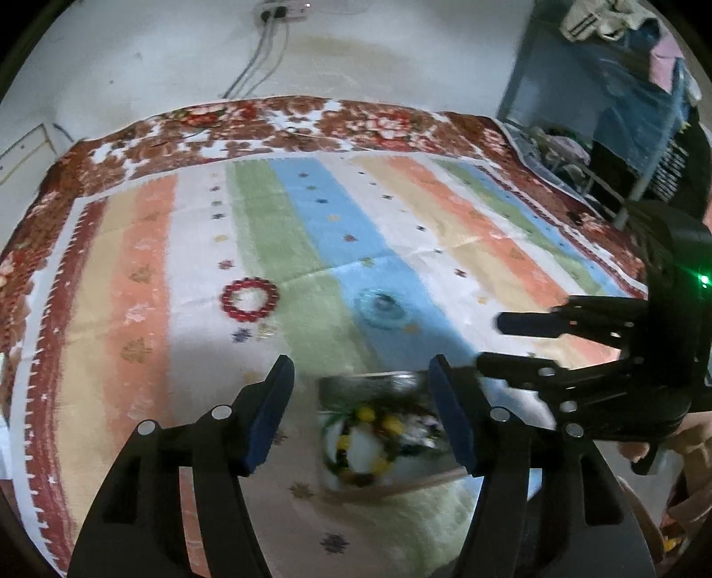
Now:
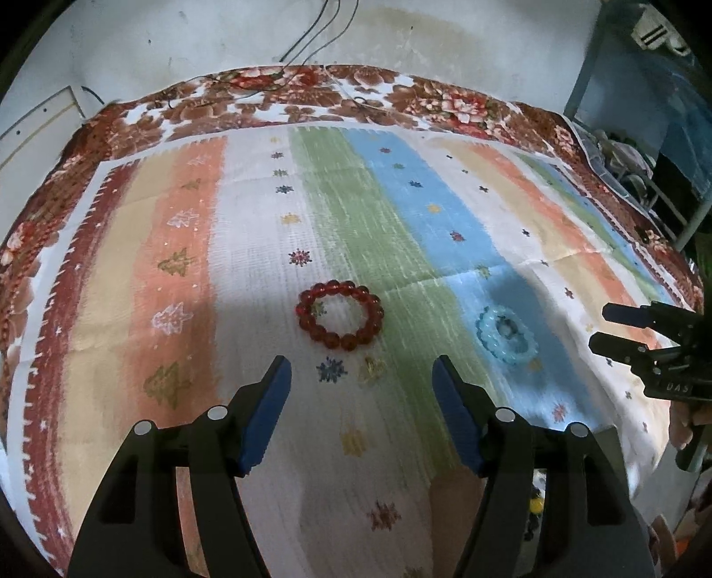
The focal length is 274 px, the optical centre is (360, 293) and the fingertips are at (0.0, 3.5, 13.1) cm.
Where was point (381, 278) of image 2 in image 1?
[281, 274]
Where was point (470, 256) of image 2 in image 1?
[358, 251]
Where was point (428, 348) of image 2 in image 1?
[311, 318]
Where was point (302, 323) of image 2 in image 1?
[223, 307]
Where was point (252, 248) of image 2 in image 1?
[193, 260]
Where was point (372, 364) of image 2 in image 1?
[267, 329]
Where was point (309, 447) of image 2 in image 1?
[222, 384]
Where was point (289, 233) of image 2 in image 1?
[219, 248]
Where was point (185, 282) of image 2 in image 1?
[148, 287]
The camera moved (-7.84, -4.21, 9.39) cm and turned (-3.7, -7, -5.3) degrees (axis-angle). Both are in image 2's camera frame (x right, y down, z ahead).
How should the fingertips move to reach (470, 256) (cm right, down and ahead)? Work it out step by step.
In image 1: (358, 251)
Lens distortion: too large to triangulate
Depth by eye ≈ 30.7 cm
Right of the camera ≈ 13.1 cm
Down from the camera ≈ -4.4 cm
From the fingertips = (right, down, depth) - fingertips = (13.1, -4.4, 30.7) - (0.0, 3.5, 13.1) = (13.1, -7.9, 17.6) cm
Between the fingers? no
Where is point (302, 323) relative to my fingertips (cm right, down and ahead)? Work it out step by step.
In image 1: (223, 307)
Lens distortion: small
With the camera's turn undone = (223, 307) rotated by (3.7, 7, 5.3) degrees = (263, 278)
Disparity in y = 278 - 323 = -45 px
Pixels from centre = 278 - 293 = -15 px
Depth = (focal length * move down - pixels from centre * move ahead) / disparity = (274 * (-4.21) - (-15) * 9.39) / (-45) = (-1153.54 - (-140.85)) / (-45) = -1012.69 / (-45) = 22.5 cm
Right of the camera ≈ -4.9 cm
Down from the camera ≈ 2.5 cm
From the fingertips = (right, down, depth) - fingertips = (-4.9, 2.5, 22.5) - (0.0, 3.5, 13.1) = (-4.9, -1.0, 9.4) cm
Between the fingers? no
